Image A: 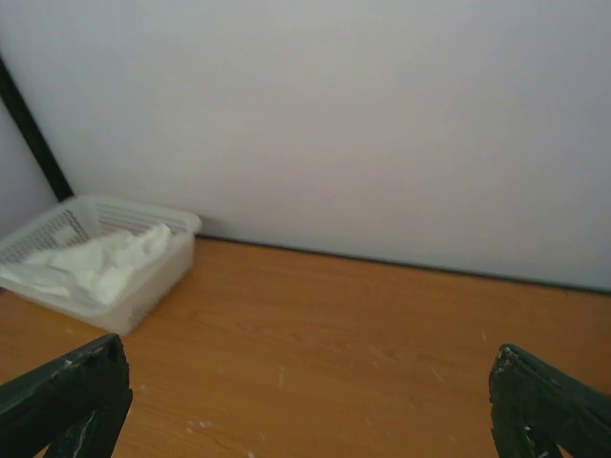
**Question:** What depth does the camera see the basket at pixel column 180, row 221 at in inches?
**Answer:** 28.7 inches

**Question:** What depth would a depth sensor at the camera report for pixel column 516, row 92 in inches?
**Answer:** 19.7 inches

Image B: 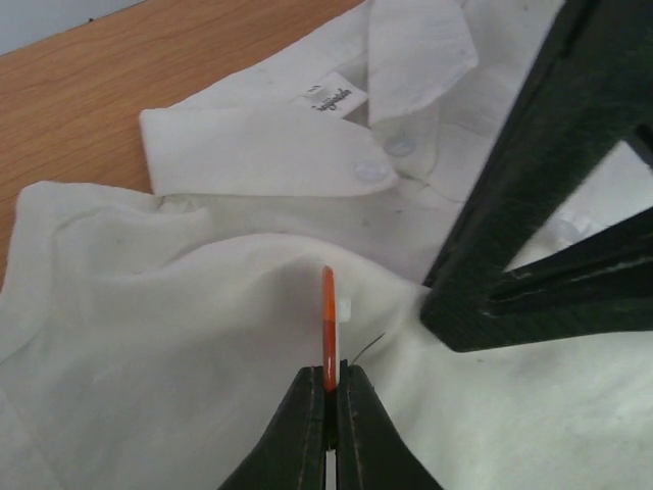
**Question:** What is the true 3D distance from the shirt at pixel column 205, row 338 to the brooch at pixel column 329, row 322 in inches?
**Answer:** 2.0 inches

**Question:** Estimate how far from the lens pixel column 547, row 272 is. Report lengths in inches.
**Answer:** 3.5 inches

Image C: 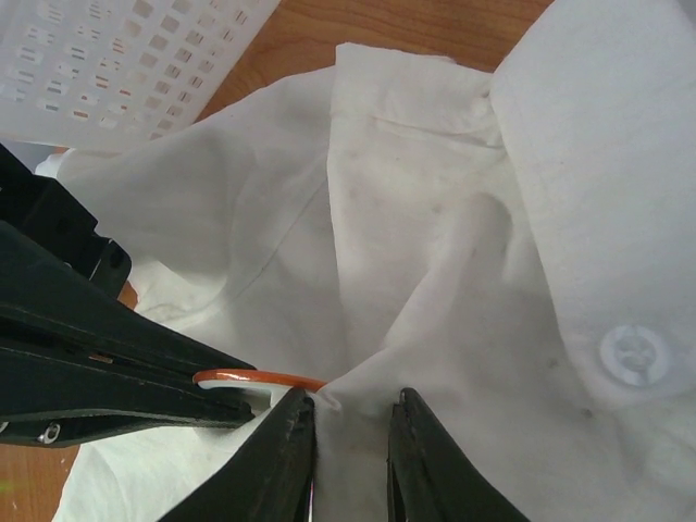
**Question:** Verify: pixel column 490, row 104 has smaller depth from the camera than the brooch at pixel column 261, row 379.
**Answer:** no

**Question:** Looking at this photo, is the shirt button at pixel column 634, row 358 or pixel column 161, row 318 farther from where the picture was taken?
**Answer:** pixel column 161, row 318

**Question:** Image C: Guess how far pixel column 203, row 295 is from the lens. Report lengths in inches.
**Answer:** 7.7 inches

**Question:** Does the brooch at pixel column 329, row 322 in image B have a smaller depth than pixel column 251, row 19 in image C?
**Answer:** yes

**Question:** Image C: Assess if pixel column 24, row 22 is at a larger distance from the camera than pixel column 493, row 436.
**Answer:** yes

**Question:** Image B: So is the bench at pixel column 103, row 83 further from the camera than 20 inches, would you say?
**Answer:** no

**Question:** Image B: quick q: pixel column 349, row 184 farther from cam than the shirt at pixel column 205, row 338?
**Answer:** yes

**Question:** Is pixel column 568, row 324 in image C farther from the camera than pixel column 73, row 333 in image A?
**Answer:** no

